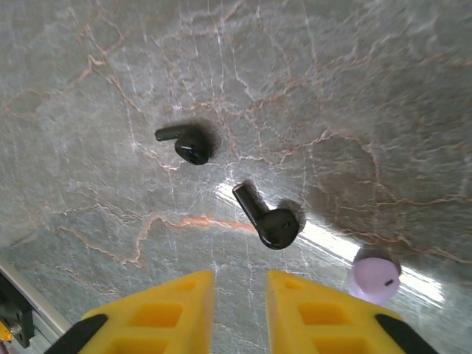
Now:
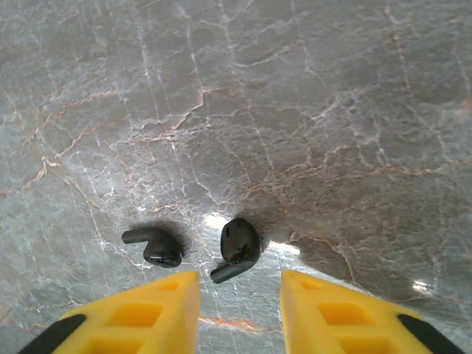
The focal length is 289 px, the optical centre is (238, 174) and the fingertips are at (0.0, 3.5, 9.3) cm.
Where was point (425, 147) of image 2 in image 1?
out of view
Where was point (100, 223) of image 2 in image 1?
[135, 123]
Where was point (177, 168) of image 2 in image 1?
[219, 63]
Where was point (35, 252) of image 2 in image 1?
[69, 155]
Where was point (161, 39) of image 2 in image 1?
out of view
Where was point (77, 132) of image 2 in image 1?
[126, 27]
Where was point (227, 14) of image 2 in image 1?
out of view
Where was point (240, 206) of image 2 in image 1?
[276, 102]
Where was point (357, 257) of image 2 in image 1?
[386, 157]
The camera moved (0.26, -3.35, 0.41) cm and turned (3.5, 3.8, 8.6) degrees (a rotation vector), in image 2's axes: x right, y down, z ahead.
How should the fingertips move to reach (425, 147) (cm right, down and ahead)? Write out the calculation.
Same point in image 1: out of view, so can't triangulate
Estimated depth ≈ 7.7 cm
Right of the camera = (x − centre x) × depth / focal length = (425 − 238) × 7.7 / 289 = 5.0 cm
Down from the camera = (y − centre y) × depth / focal length = (147 − 174) × 7.7 / 289 = -0.7 cm
Offset = (right, down, depth) − fingertips = (5.0, -0.7, 7.7) − (0.0, 3.5, 9.3) = (5.0, -4.2, -1.6) cm
Between the fingers? no
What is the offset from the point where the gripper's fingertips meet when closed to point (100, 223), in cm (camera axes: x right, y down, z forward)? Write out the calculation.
Same point in image 1: (135, 123)
Lens distortion: small
Without the rotation = (135, 123) rotated by (-3.5, -3.8, -8.6) degrees = (108, 158)
Shift in y = 158 − 223 = -65 px
Pixels from centre = 158 − 174 = -16 px
Depth = (focal length × move down − pixels from centre × move ahead) / shift = (289 × (-3.35) − (-16) × 0.41) / (-65) = (-968.15 − (-6.56)) / (-65) = -961.59 / (-65) = 14.8 cm
Right of the camera = (x − centre x) × depth / focal length = (100 − 238) × 14.8 / 289 = -7.1 cm
Down from the camera = (y − centre y) × depth / focal length = (223 − 174) × 14.8 / 289 = 2.5 cm
Offset = (right, down, depth) − fingertips = (-7.1, 2.5, 14.8) − (0.0, 3.5, 9.3) = (-7.1, -1.0, 5.5) cm
Between the fingers? no
